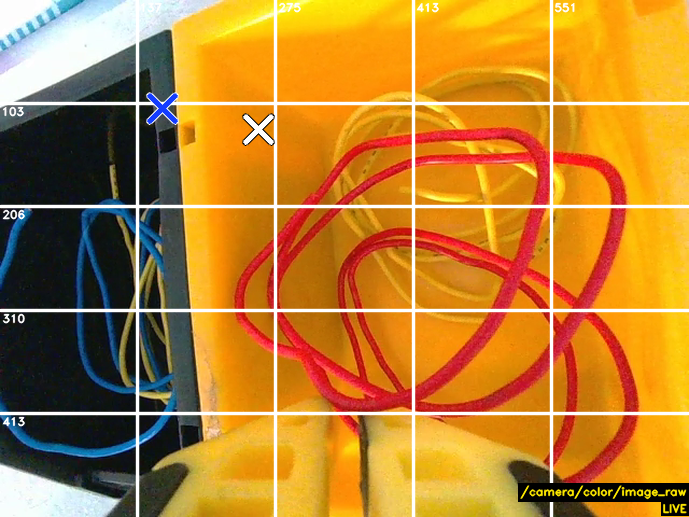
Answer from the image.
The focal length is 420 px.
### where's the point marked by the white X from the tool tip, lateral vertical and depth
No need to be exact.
Move the gripper 3 centimetres to the left, 5 centimetres up and 8 centimetres forward.

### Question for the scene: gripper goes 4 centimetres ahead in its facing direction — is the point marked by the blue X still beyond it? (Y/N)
Y.

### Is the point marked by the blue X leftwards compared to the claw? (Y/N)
Y.

